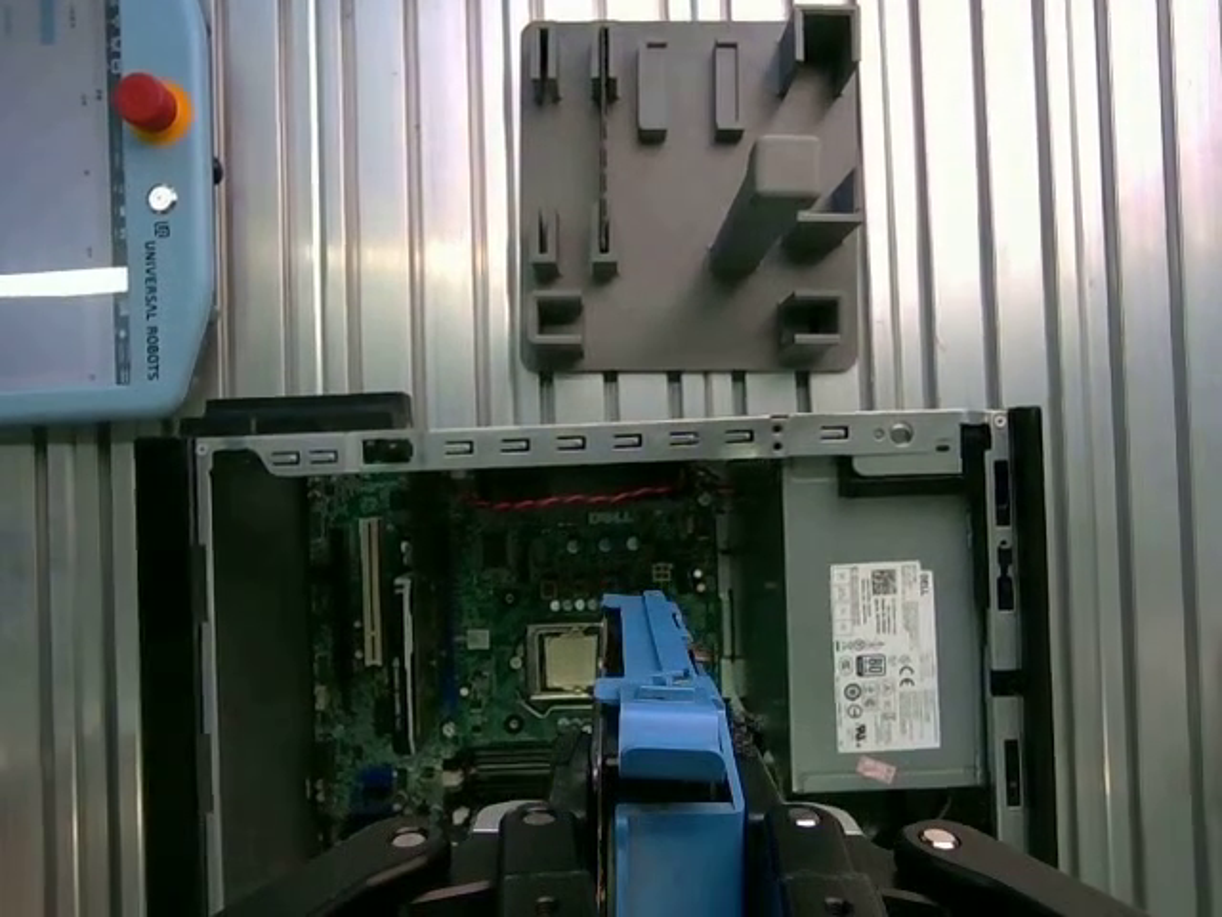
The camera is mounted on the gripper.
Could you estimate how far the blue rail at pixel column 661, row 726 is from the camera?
13.5 cm
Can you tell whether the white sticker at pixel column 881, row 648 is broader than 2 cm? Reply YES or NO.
YES
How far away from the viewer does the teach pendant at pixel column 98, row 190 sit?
43.2 cm
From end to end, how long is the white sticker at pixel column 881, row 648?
7.8 cm
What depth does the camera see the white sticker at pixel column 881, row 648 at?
31.0 cm
